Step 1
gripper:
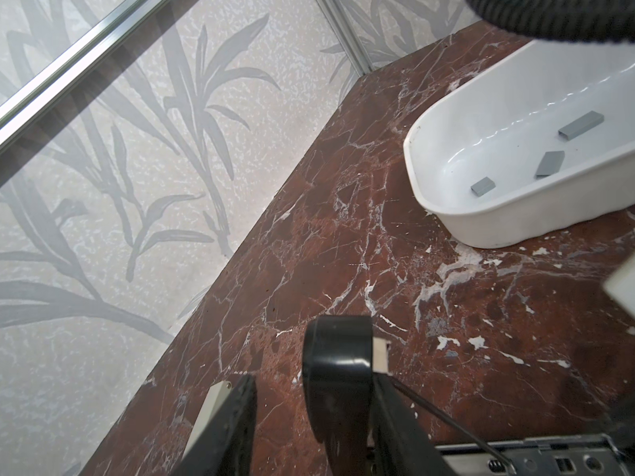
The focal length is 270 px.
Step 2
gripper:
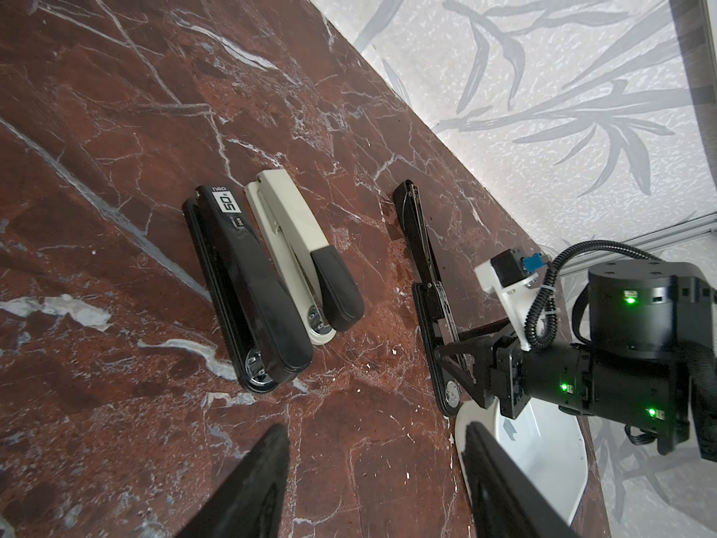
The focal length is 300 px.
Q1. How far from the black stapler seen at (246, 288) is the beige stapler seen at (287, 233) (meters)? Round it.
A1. 0.05 m

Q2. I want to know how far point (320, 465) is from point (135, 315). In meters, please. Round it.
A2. Approximately 0.17 m.

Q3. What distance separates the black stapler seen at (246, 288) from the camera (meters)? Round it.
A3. Close to 0.21 m.

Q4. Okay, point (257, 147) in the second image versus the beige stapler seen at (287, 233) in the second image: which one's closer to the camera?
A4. The beige stapler seen at (287, 233) in the second image is the nearer one.

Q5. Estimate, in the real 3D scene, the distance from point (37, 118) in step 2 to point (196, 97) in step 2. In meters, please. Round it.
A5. Somewhere around 0.11 m.

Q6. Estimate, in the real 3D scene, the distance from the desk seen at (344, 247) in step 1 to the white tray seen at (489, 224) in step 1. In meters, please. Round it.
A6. Around 0.18 m.

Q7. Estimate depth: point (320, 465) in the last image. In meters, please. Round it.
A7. The depth is 0.25 m.

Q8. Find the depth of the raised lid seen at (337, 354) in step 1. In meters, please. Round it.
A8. 0.08 m, roughly.

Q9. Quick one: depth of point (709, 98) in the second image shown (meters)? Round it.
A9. About 0.48 m from the camera.

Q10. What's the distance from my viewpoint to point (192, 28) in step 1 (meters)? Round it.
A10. Approximately 0.53 m.

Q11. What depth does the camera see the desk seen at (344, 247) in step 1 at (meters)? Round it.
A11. I'd estimate 0.36 m.

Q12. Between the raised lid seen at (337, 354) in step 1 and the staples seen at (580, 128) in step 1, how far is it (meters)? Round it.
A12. Around 0.30 m, point to point.

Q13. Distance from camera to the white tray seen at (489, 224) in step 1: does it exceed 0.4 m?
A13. no

